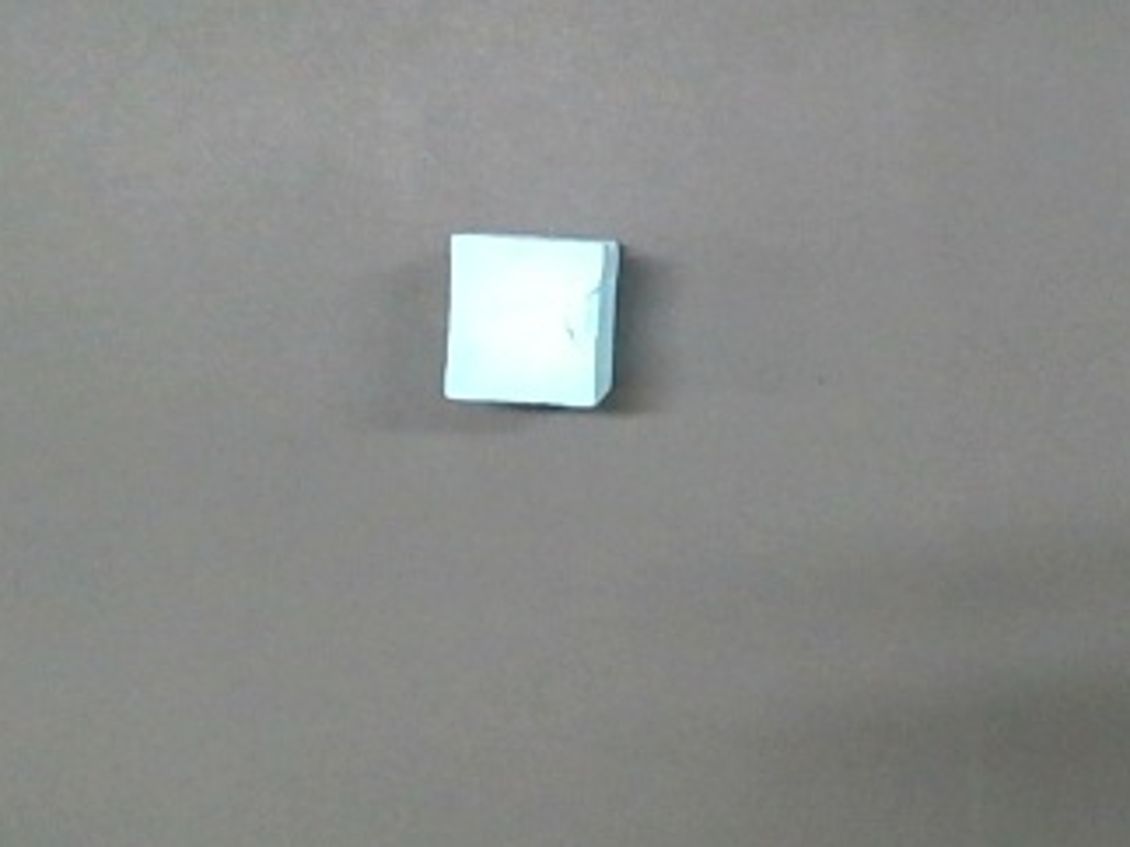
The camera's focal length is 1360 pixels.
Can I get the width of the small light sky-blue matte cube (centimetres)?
6.2 centimetres
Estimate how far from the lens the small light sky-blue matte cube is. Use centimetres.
51.4 centimetres
